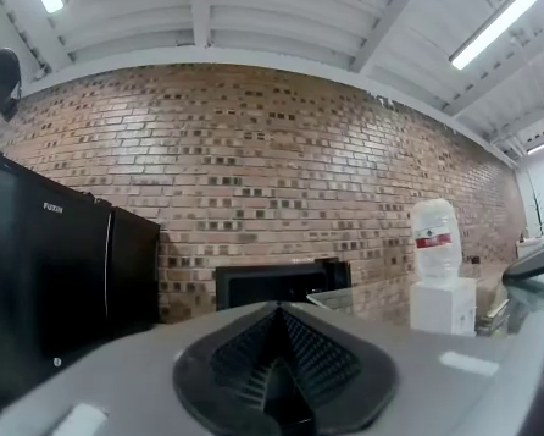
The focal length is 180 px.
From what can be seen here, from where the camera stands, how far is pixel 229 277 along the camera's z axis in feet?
1.536

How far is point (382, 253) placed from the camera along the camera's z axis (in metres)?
0.988

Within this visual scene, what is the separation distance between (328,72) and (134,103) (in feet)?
4.710

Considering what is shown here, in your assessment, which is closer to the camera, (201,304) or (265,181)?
(201,304)

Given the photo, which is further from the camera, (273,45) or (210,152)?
(273,45)

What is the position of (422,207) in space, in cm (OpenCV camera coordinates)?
(77.3, -5.4, 79.2)

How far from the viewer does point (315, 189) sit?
972mm

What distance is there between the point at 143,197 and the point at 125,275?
1.455ft

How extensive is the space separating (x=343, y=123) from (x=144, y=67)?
1456 millimetres

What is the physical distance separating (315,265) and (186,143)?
0.859m

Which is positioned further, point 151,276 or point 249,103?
point 249,103

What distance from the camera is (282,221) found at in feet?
2.948

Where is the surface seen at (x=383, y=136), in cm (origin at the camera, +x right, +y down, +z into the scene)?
(84.2, -61.5, 119.7)

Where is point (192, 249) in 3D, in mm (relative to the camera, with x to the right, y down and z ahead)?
(-359, 144, 783)

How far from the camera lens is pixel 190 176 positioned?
0.847m

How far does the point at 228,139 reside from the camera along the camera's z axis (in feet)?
3.042

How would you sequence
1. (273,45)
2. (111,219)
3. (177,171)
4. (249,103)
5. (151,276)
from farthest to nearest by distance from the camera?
(273,45), (249,103), (177,171), (151,276), (111,219)

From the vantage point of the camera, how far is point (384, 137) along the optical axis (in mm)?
1197

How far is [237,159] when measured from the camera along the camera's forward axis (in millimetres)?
915

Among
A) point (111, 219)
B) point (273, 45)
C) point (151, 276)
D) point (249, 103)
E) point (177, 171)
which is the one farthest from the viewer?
point (273, 45)

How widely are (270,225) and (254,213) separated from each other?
9.6 cm

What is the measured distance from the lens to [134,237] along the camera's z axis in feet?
1.780

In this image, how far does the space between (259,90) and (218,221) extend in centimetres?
87.4
